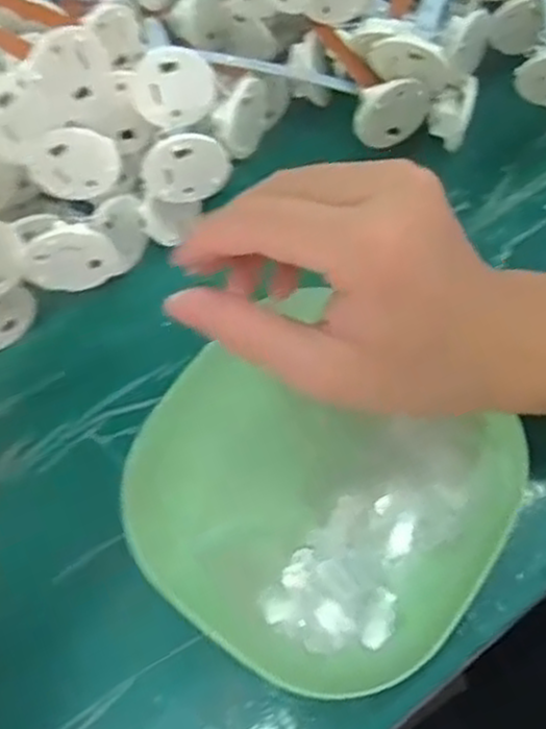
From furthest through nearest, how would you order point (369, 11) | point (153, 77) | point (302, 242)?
point (369, 11), point (153, 77), point (302, 242)

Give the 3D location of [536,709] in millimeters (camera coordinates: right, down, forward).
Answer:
(195, 251, 604)

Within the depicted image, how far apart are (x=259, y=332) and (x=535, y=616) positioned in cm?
44.8

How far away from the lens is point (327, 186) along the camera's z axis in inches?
9.76

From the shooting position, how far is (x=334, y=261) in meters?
0.24

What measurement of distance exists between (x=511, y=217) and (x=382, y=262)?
0.17 meters

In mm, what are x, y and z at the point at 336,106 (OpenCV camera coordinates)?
(34, -138, 407)

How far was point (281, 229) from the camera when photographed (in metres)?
0.25

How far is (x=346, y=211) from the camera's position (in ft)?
0.79

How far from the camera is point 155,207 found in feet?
1.22

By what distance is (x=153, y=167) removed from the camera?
34.8 cm

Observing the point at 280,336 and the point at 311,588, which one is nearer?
the point at 280,336

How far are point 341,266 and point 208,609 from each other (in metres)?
0.14

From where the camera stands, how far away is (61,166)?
1.148 feet

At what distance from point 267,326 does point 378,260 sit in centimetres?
4.7

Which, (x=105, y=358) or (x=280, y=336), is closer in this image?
(x=280, y=336)

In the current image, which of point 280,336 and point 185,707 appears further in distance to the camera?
point 185,707

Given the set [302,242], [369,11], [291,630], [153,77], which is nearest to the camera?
[302,242]

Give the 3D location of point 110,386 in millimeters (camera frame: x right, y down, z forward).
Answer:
(-83, 9, 422)

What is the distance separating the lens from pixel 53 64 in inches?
12.23

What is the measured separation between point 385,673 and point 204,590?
74mm

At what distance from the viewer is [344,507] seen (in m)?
0.34
